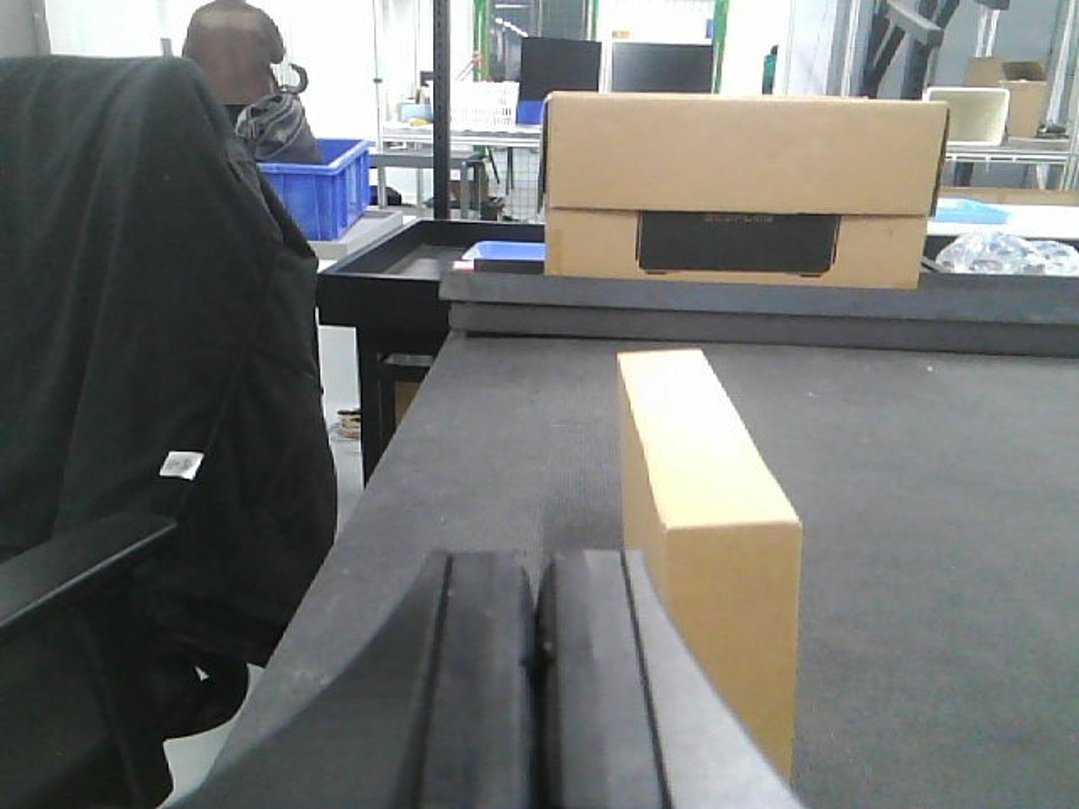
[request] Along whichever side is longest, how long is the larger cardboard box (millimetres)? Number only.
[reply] 469
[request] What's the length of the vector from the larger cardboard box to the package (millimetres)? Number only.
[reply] 745
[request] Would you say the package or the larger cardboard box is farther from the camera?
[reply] larger cardboard box
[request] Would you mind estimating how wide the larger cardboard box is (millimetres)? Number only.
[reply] 218
